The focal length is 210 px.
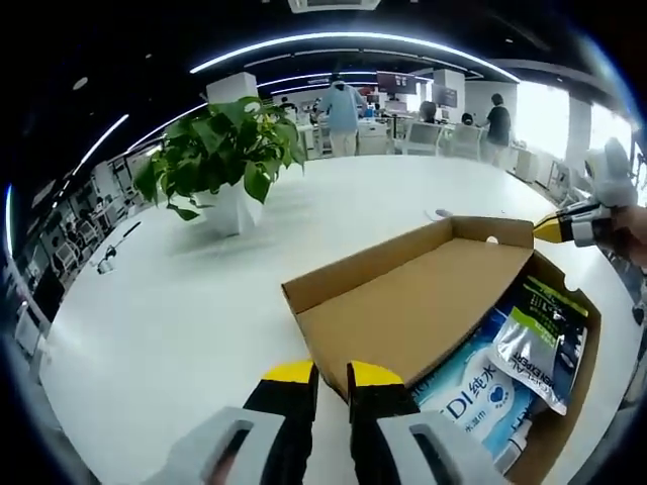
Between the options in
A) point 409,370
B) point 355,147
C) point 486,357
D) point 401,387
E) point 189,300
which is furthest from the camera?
point 355,147

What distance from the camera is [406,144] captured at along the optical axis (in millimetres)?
2015

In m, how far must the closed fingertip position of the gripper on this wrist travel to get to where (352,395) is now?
0.049

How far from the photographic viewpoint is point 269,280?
0.327 m

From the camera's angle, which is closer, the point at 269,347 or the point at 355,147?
the point at 269,347

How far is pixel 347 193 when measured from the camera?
1.796 ft

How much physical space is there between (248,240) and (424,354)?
0.396 meters

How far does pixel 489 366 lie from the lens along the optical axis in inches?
5.55

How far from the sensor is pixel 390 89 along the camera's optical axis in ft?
6.823

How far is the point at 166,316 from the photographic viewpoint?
10.98 inches

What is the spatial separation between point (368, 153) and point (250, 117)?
2.683 m

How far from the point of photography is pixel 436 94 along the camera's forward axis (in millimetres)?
2199

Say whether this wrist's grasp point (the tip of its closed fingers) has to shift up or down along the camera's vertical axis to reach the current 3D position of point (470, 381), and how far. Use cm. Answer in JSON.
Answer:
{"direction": "down", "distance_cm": 5.4}

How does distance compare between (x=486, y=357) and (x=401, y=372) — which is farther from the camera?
(x=486, y=357)

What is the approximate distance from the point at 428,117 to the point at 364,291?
2322 millimetres

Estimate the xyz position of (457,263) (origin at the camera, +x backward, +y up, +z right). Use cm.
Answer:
(-23.4, 0.0, 15.5)

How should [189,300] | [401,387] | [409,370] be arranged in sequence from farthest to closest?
[189,300] → [409,370] → [401,387]

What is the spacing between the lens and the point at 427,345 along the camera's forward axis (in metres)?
0.136

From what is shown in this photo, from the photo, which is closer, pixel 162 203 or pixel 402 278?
pixel 402 278

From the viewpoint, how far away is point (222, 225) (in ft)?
1.382

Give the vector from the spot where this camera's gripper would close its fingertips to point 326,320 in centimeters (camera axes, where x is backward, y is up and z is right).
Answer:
(-8.4, -0.7, -0.5)

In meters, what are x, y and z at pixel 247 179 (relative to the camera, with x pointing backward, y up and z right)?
(-0.299, 0.133, -0.136)

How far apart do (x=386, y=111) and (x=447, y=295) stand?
3.123 meters

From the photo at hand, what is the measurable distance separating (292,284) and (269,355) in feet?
0.299

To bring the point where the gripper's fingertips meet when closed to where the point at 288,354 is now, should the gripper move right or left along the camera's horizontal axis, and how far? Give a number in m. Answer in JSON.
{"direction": "left", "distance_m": 0.050}

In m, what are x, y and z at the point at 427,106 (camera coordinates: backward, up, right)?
(-1.602, 1.620, 0.969)

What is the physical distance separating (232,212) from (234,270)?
131 millimetres
